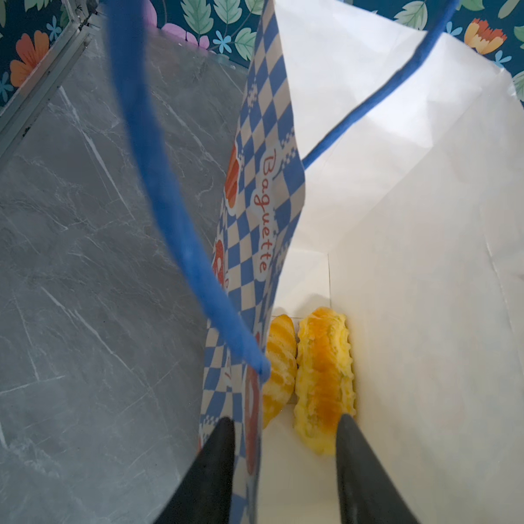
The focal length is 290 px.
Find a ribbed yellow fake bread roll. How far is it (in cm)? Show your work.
Pixel: (323, 377)
Edges: (296, 379), (353, 382)
Apparent size = sqrt((353 - 296)^2 + (382 - 379)^2) = 57 px
True size: about 6.0 cm
Depth = focal length * true size / apparent size = 290 * 6.0 / 57 = 30.5 cm
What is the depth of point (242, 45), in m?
0.497
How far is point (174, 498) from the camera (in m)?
0.064
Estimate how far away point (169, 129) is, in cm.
42.2
